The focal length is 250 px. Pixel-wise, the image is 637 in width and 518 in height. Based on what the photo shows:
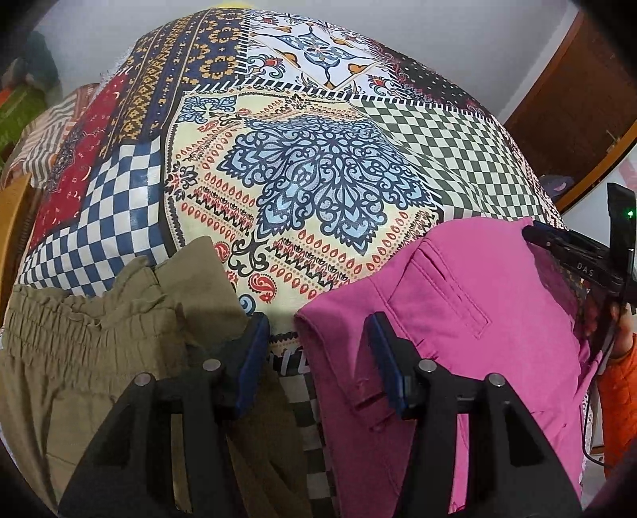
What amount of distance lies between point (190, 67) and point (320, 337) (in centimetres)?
28.1

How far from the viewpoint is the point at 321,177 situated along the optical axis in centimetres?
13.7

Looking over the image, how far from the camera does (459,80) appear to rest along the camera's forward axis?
3.666ft

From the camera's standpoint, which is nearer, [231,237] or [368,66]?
[231,237]

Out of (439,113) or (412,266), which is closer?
(412,266)

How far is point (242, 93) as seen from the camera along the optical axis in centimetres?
18.4

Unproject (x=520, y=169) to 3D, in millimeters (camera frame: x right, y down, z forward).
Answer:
(305, -132, 259)

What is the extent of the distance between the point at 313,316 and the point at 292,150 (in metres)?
0.099

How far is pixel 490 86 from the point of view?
3.732ft

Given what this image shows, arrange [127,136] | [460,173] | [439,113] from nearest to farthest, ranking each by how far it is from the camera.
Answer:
[127,136] → [460,173] → [439,113]

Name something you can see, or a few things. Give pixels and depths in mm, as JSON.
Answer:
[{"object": "pants", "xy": [469, 318], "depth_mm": 113}, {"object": "bed", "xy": [319, 179], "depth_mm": 137}]

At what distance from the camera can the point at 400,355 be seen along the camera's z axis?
8.1cm

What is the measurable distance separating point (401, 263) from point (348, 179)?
2.25 inches

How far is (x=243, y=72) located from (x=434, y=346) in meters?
0.281

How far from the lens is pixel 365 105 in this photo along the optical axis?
0.758 ft

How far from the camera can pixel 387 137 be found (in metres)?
0.185

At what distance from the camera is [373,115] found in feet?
0.744

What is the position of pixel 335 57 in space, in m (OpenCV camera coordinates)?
(0.021, -0.262, 0.244)
